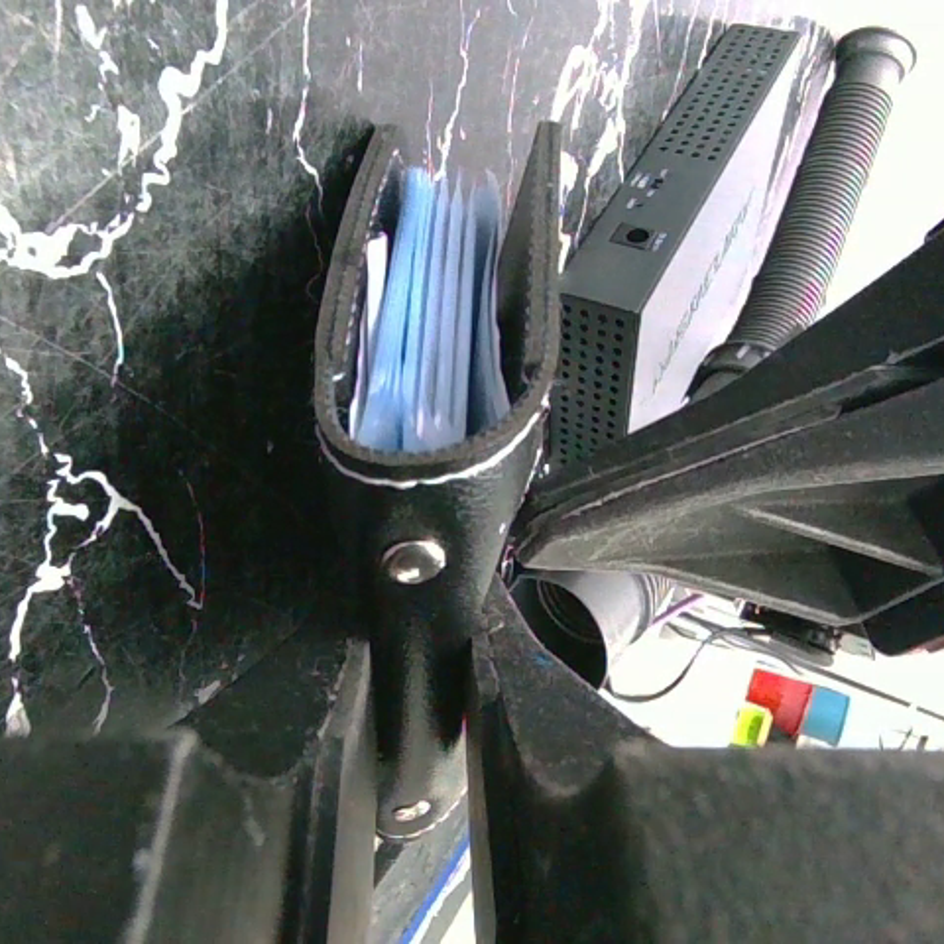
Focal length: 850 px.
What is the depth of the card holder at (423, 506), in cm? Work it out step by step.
Actual span ≈ 2.2 cm
Opposite edges: (329, 476), (530, 481)
Span in pixels = √((530 - 329)² + (481 - 476)²) = 201 px
Depth = focal length · actual span / span in pixels = 850 · 2.2 / 201 = 9.3 cm
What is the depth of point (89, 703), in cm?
11.4
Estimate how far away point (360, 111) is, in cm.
12.4
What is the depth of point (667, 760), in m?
0.03
